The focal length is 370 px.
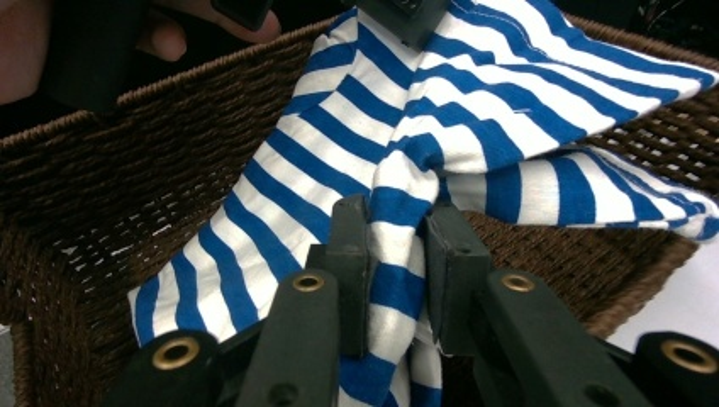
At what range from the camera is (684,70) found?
0.11m

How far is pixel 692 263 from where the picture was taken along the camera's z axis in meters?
0.25

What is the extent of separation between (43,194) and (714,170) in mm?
418

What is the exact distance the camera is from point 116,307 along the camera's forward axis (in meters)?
0.26

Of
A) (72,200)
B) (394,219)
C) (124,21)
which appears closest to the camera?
(394,219)

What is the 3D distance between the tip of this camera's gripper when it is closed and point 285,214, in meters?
0.07

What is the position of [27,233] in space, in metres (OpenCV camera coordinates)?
(-0.214, 0.020, 0.236)

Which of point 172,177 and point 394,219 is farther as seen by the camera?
point 172,177

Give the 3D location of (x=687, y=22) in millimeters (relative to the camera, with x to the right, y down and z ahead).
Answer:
(1288, -706, 1440)

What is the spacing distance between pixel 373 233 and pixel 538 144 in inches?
1.98

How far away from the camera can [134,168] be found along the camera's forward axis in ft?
0.84

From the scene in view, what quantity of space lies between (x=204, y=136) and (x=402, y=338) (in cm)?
24.2

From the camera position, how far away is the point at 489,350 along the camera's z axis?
6.8cm

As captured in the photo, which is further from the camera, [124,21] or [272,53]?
[272,53]

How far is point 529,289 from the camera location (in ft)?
0.22

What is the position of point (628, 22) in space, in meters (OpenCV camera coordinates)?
(0.934, -0.624, 1.267)

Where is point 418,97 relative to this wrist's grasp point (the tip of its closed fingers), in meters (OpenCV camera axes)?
(0.012, -0.044, 0.019)

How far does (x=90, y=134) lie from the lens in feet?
0.75

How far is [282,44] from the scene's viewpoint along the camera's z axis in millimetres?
269

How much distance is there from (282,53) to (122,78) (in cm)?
15.3

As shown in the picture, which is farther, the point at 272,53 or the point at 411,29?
the point at 272,53

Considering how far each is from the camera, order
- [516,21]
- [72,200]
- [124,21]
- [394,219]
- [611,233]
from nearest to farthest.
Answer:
[394,219], [124,21], [516,21], [72,200], [611,233]

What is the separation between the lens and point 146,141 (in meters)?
0.25

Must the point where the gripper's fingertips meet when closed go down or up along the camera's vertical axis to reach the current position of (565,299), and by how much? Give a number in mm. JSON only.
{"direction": "down", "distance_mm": 56}

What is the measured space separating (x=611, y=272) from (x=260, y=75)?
28.4cm

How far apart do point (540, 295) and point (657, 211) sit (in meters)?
0.05

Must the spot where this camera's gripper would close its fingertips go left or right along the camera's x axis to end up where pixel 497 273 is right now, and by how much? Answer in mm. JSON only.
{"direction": "right", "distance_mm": 18}
